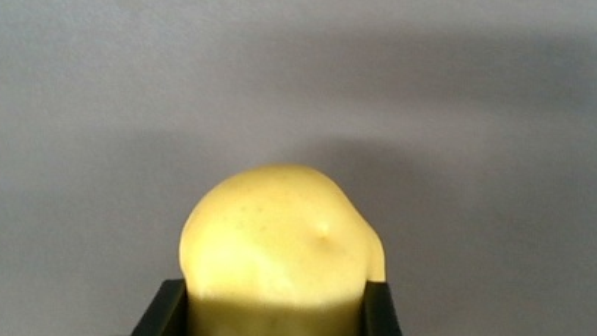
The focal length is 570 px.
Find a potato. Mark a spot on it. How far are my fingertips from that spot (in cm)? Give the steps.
Where the fingertips would meet: pixel (275, 335), depth ~ 16.4 cm
Potato: pixel (279, 253), depth ~ 13.6 cm
Forward = object depth - fingertip depth = 13.6 - 16.4 = -2.8 cm
Right of the fingertips ~ 0.3 cm
Down from the fingertips ~ -3.1 cm
Distance = sqrt(forward**2 + right**2 + down**2) = sqrt((-2.8)**2 + 0.3**2 + (-3.1)**2) = 4.2 cm
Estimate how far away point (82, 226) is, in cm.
22.5
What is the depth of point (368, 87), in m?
0.214
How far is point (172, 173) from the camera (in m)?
0.221
